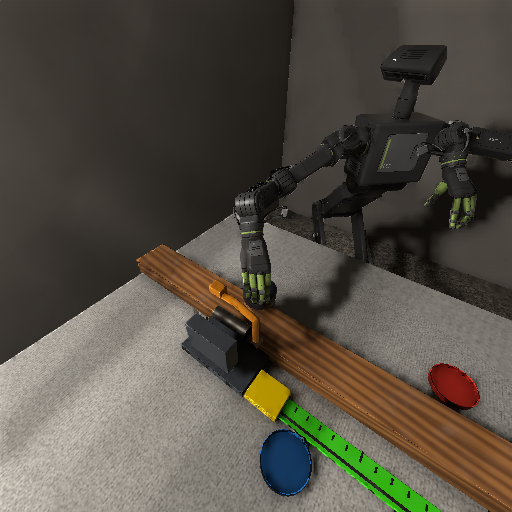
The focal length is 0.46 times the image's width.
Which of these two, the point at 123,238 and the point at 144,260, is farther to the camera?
the point at 123,238

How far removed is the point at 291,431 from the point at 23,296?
124.9cm

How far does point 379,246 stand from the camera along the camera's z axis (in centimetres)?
227.9

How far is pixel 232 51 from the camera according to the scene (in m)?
1.489

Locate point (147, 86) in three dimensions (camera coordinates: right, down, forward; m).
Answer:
(-0.512, -0.800, 1.178)

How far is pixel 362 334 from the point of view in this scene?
75.8cm

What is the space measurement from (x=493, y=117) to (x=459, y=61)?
383mm

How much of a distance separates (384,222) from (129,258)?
203.1 centimetres

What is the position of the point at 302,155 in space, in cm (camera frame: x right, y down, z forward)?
(43.1, -93.2, 231.3)

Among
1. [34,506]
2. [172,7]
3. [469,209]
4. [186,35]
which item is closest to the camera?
[34,506]

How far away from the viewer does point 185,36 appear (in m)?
1.230

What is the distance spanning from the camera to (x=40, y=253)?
1.088 m

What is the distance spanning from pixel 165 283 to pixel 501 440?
93.0 centimetres

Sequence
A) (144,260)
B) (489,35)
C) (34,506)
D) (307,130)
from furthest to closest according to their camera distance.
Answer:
(307,130) > (489,35) > (144,260) > (34,506)

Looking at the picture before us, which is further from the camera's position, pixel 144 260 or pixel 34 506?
pixel 144 260

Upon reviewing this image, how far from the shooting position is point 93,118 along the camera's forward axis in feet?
3.454

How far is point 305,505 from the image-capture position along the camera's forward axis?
47.7cm

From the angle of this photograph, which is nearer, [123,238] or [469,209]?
[469,209]

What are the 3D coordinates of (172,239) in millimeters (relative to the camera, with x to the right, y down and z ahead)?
(-565, -112, 1688)

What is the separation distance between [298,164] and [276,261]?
37.3cm

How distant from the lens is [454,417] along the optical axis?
53.9cm

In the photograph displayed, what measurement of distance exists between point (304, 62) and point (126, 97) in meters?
1.451

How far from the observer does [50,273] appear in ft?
3.781
